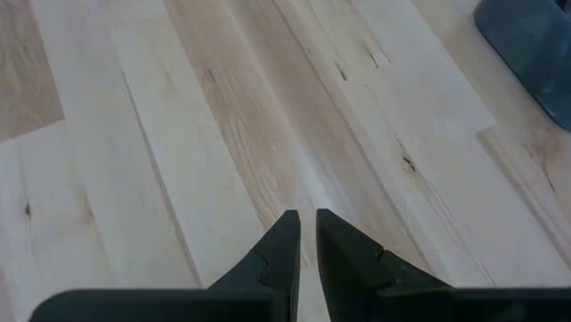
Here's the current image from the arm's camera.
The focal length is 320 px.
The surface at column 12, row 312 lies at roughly 163 mm from the camera.
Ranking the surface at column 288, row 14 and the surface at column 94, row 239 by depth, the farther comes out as the surface at column 288, row 14.
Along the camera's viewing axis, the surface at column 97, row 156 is 193 mm out.
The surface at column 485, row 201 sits 203 mm from the camera.
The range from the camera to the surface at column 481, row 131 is 219 mm.
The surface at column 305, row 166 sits 201 mm from the camera.
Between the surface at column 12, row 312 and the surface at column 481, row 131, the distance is 300 mm.
